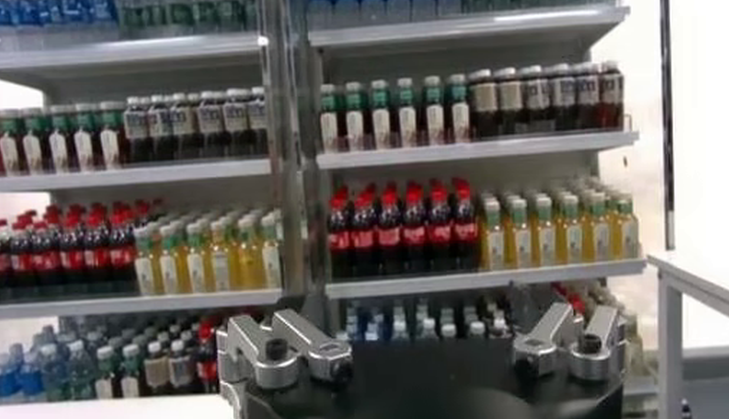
Prompt: How far is the point at <601, 285> located from the point at <670, 331>? Report lengths in metres. Reply in plain English.
Response: The distance separating the point at <601, 285> and the point at <670, 331> is roughly 0.44 metres.

Prompt: From this vantage point, how far off is the point at <206, 379>? Report lengths in metres. Reply in plain English.
Response: From where the picture was taken, the point at <206, 379> is about 1.39 metres away.

Prompt: Estimate, in the real 3D scene, the distance from the point at <706, 16> to the point at <216, 193>. Report lengths in metres. Reply in plain English.
Response: The distance separating the point at <706, 16> and the point at <216, 193> is roughly 1.90 metres.

Prompt: Taking 0.7 metres as the threshold, is the point at <448, 124> beyond it from the camera?
Response: yep

Prompt: From this vantage point, how far off is the point at <670, 331>? Report lengths in metres. Reply in plain English.
Response: The depth of the point at <670, 331> is 1.07 metres.

